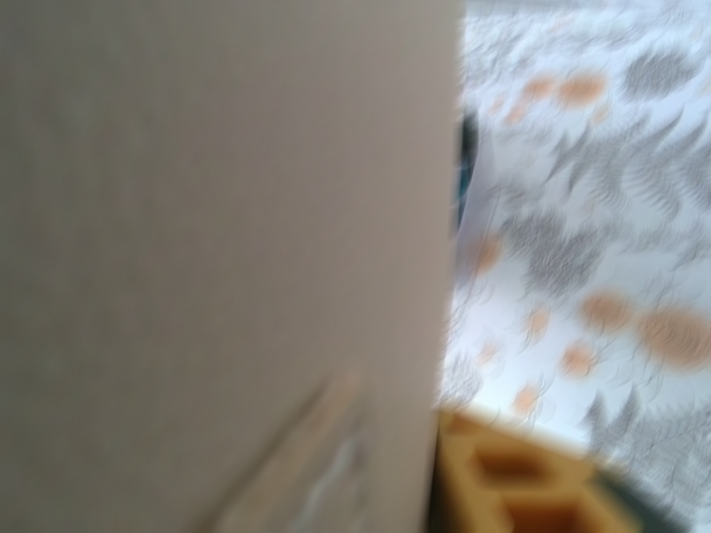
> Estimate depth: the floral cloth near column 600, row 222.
approximately 324 millimetres
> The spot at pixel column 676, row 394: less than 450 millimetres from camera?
yes
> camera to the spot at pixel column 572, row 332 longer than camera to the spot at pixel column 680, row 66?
no
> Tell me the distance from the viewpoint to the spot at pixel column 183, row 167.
approximately 43 millimetres
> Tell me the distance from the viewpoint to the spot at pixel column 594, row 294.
approximately 297 millimetres
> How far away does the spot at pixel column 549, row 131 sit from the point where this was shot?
approximately 393 millimetres
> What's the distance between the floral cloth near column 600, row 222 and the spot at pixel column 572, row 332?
approximately 92 millimetres
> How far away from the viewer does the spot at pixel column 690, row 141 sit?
approximately 327 millimetres
